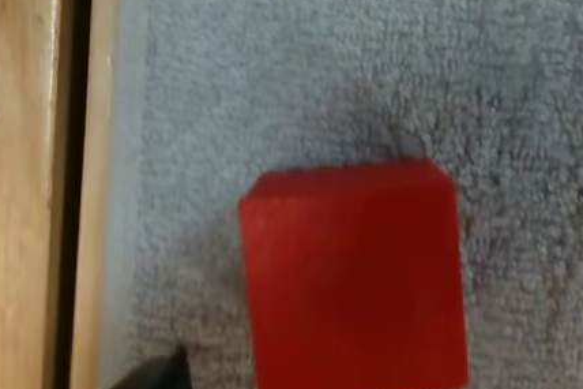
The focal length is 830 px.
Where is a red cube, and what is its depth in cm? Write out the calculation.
Position in the image: (353, 254)
Opposite edges: (248, 294), (461, 273)
Span in pixels = sqrt((461 - 248)^2 + (294 - 273)^2) = 214 px
True span ≈ 3.9 cm
Depth = focal length * true span / span in pixels = 830 * 3.9 / 214 = 15.1 cm
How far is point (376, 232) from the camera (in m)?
0.149
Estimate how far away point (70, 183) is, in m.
0.190
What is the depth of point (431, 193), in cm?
14.9
